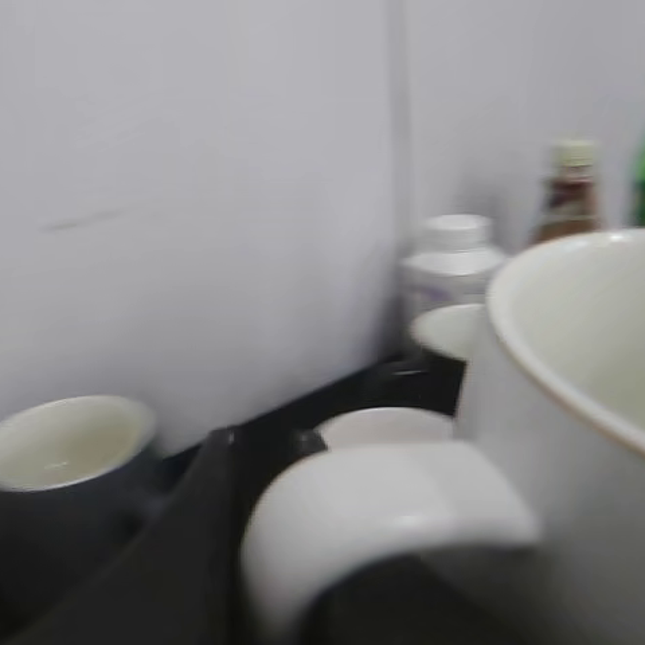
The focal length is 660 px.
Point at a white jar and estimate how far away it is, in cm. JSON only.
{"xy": [456, 261], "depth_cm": 41.8}
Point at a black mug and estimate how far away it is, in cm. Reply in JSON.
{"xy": [58, 491], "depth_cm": 26.5}
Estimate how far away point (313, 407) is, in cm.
44.5
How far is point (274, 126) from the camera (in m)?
0.40
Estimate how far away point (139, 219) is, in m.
0.36
